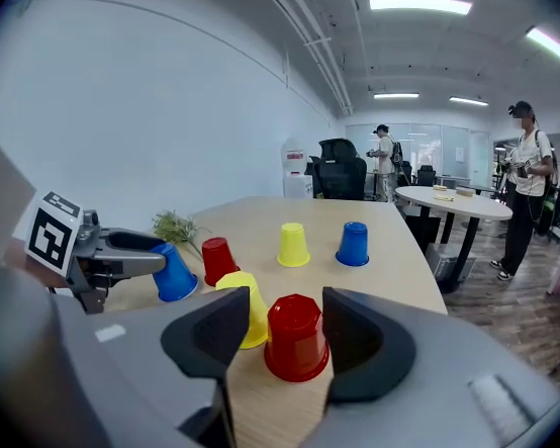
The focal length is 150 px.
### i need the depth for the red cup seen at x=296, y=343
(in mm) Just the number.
111

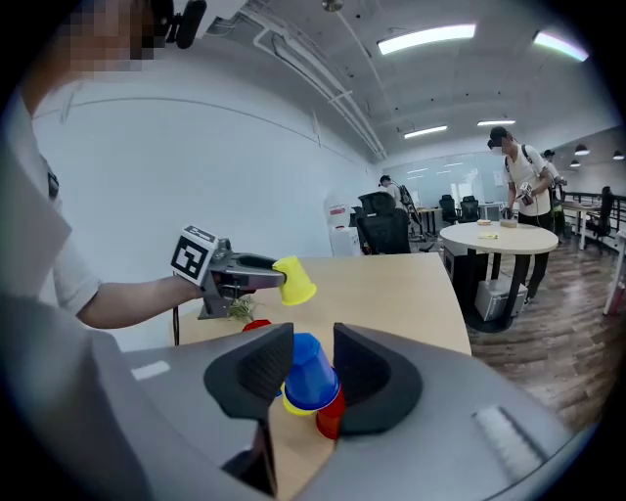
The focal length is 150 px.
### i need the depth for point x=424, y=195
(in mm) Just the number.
4025

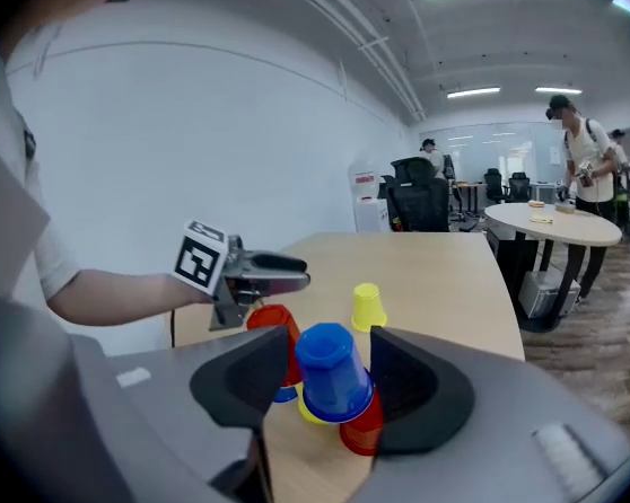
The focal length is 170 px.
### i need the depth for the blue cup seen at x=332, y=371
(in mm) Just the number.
114

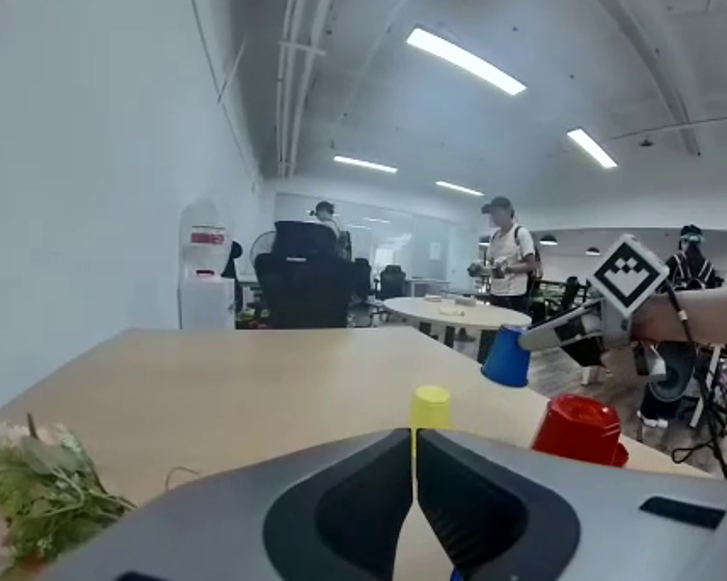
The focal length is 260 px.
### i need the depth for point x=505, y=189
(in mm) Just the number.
5906

